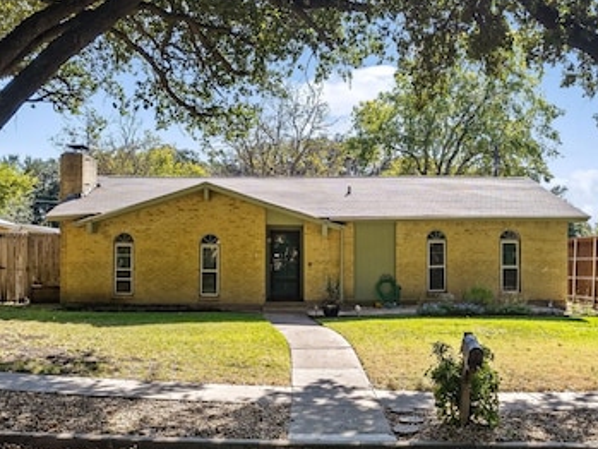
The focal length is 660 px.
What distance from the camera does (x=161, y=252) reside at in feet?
63.5

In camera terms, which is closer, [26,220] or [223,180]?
[223,180]

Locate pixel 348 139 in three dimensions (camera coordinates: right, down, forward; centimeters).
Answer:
(325, -549, 4302)

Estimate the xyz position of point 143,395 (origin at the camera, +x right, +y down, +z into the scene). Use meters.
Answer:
(-1.81, 1.98, 7.59)

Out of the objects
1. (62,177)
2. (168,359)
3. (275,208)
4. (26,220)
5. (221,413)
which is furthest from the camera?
(26,220)

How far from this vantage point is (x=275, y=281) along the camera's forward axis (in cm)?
2007

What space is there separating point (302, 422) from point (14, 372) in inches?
181

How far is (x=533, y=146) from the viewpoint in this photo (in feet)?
137

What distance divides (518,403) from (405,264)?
12.9 meters

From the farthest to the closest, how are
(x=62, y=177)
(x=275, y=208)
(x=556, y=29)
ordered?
(x=62, y=177) > (x=275, y=208) > (x=556, y=29)

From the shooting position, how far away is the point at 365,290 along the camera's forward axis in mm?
20027

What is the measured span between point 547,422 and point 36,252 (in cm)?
1815

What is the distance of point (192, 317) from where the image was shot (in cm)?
1669

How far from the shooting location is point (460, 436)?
5.93 meters

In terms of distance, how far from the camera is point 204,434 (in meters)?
6.00

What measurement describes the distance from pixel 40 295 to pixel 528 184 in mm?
17034

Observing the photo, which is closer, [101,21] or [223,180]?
[101,21]

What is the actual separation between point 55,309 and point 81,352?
8864 millimetres

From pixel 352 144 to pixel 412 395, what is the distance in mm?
35916

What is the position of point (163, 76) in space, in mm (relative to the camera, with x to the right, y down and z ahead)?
(-2505, -2740, 12410)

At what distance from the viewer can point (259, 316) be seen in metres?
17.1

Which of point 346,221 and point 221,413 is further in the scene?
point 346,221

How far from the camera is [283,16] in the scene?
1140 centimetres
